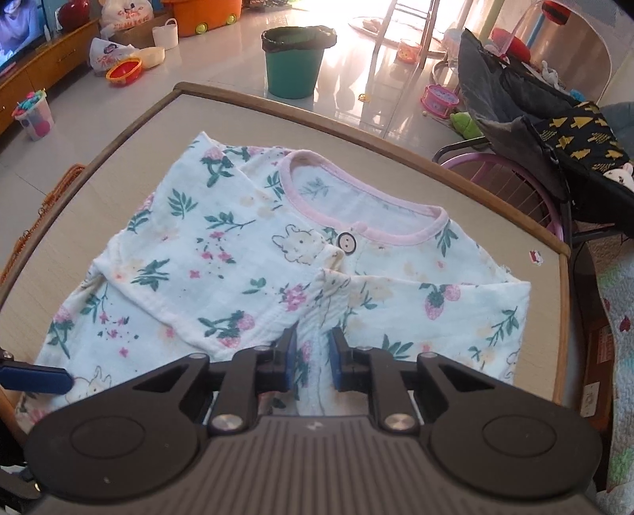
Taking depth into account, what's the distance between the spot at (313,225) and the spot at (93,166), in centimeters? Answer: 22.7
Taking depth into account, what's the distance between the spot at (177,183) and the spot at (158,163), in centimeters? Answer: 6.0
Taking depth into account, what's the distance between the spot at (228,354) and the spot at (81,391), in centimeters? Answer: 10.9
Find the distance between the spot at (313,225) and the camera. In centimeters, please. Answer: 21.1
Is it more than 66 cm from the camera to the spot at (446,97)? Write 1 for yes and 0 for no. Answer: 1
